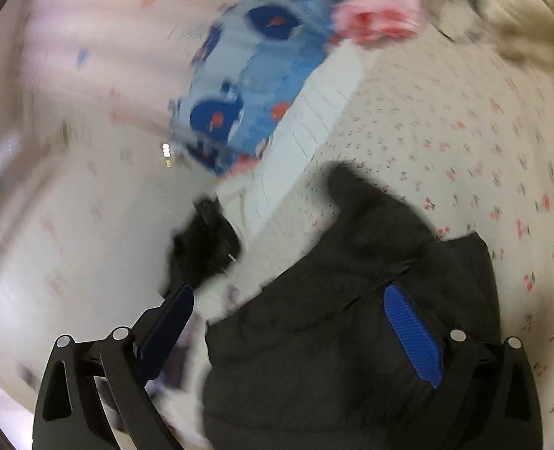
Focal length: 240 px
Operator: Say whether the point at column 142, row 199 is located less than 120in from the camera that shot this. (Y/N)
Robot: Y
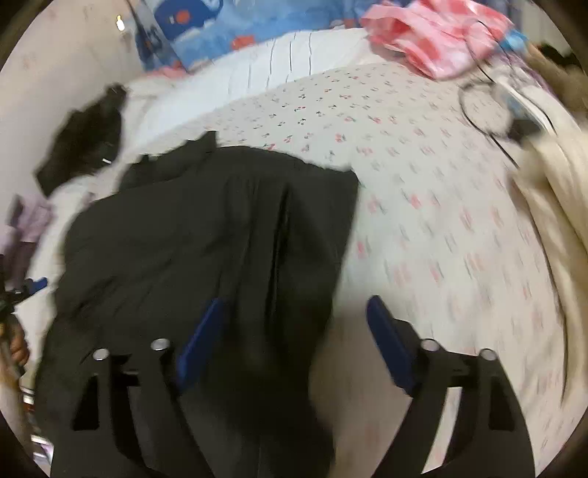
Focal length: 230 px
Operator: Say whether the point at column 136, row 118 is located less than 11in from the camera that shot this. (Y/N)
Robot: N
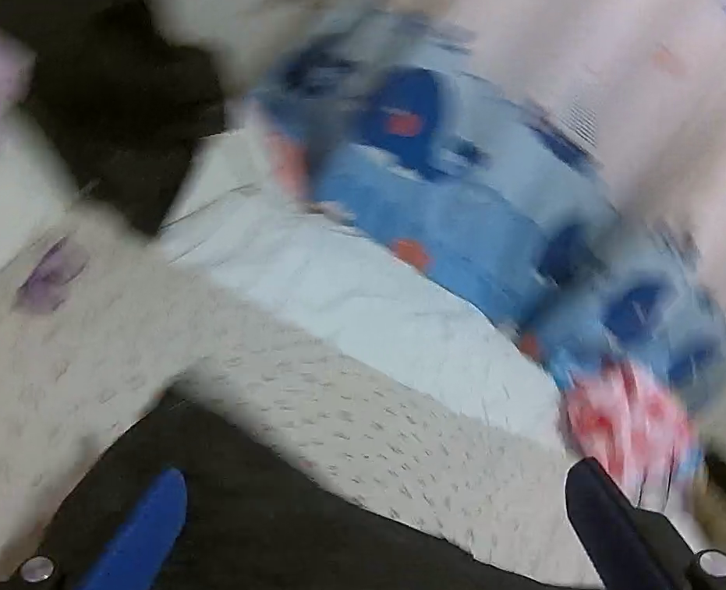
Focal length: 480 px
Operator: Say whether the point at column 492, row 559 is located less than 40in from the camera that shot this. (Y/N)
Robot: Y
